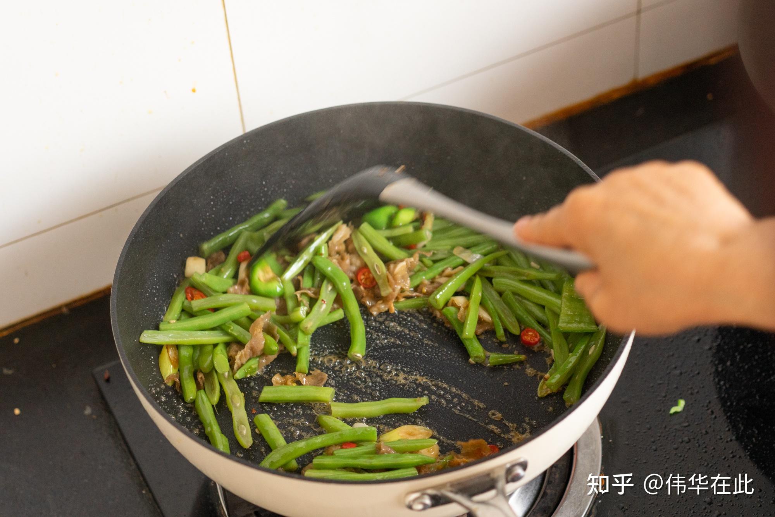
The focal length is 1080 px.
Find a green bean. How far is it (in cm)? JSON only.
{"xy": [371, 460], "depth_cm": 59.9}
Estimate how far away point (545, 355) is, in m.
0.67
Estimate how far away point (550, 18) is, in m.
0.79
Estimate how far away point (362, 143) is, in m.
0.73
